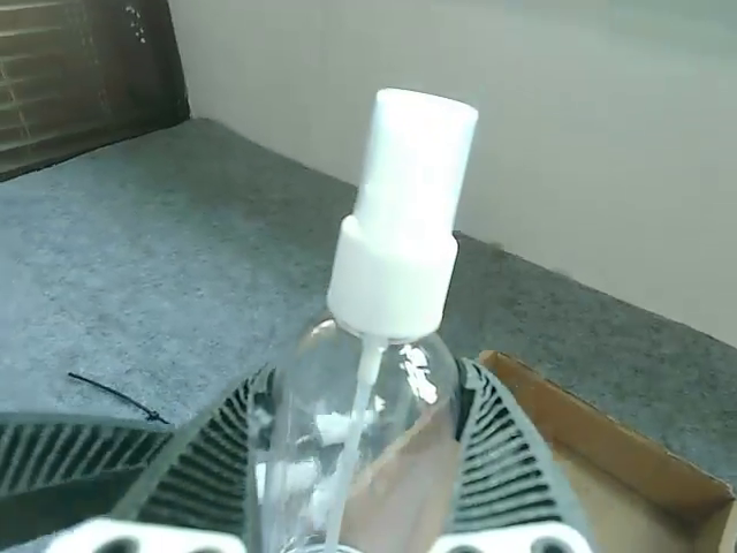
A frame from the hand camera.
I need to know: is the box seen at column 599, row 451 over 64 cm from the camera? Return a boolean.
Answer:
False
Work out how far the box seen at column 599, row 451 is from pixel column 392, row 296. Report lengths in centimeters. Use a full sentence.
Answer:
The Euclidean distance from the box seen at column 599, row 451 to pixel column 392, row 296 measures 27.0 cm.
Please give distance of pixel column 447, row 180 from pixel column 33, row 236. Report lengths in centimeters. Use a full sentence.
Answer:
A straight line from pixel column 447, row 180 to pixel column 33, row 236 would be 51.3 cm long.
From the viewpoint of this shot, is pixel column 33, row 236 under 40 cm away? Return a boolean.
Answer:
False
In this image, which is closer: pixel column 392, row 296 or pixel column 162, row 530? Use a full sentence.
Answer:
In the comparison between pixel column 392, row 296 and pixel column 162, row 530, the closer to the camera is pixel column 162, row 530.
Could you figure out which of pixel column 447, row 180 and pixel column 62, row 498 is farther away? Use a full sentence.
Answer:
Out of pixel column 447, row 180 and pixel column 62, row 498, the one further from the camera is pixel column 62, row 498.
I want to know how far pixel column 296, row 434 is from the camera. Report lengths in centimeters. Use a full sentence.
Answer:
From where the picture was taken, pixel column 296, row 434 is about 10.6 cm away.
